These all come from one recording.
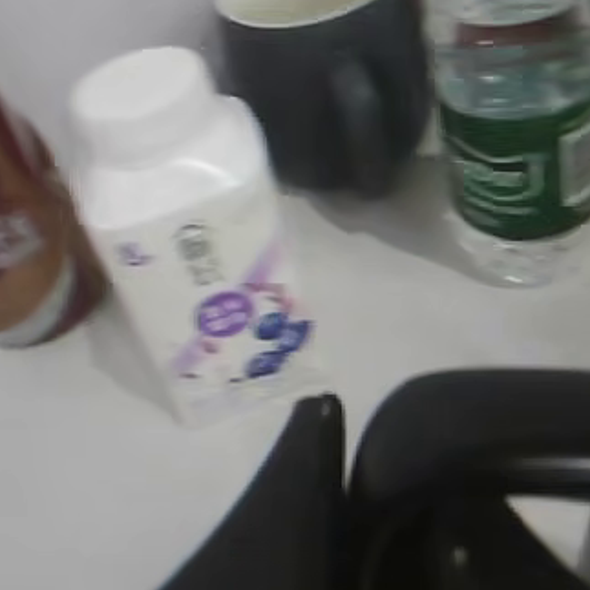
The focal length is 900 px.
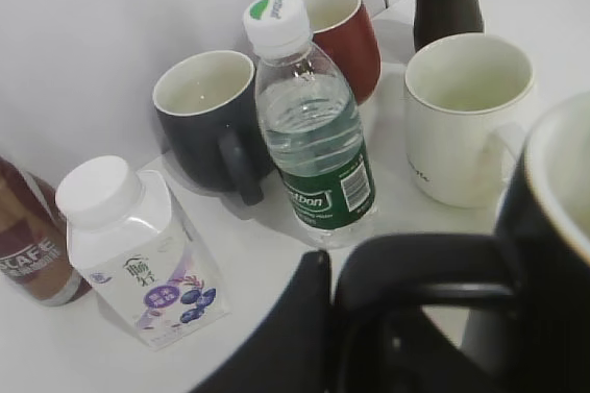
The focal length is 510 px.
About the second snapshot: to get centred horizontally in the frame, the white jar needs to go right.
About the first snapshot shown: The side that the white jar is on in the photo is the left.
